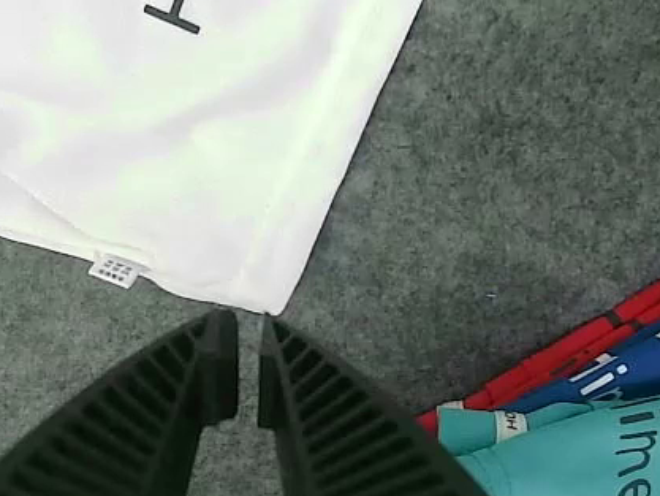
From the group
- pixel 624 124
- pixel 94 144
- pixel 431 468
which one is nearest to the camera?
pixel 431 468

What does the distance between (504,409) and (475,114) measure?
103mm

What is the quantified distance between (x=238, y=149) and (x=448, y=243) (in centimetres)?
8.3

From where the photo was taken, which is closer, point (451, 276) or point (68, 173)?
point (68, 173)

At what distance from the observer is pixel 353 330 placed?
0.867 feet

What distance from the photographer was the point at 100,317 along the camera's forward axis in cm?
24.7

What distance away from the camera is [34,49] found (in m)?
0.22

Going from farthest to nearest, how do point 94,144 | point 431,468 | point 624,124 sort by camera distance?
point 624,124
point 94,144
point 431,468

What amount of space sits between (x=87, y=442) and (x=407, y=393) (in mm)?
192

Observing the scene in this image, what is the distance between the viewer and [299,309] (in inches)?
10.18

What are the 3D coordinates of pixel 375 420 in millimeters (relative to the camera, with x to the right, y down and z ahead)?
(6, 24, 103)

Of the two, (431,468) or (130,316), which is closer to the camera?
(431,468)

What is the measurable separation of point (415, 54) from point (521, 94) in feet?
0.13

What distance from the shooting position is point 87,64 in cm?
22.2

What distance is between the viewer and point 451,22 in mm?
239

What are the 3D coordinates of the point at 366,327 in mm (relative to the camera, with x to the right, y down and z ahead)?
(13, 29, 265)

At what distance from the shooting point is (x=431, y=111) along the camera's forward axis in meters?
0.25

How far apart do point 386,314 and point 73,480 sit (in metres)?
0.18

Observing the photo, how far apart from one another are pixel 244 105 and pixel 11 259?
3.71 inches

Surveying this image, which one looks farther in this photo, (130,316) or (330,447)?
(130,316)

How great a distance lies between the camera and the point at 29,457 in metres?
0.09

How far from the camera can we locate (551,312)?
275 millimetres

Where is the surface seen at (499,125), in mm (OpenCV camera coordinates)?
(59, -43, 253)
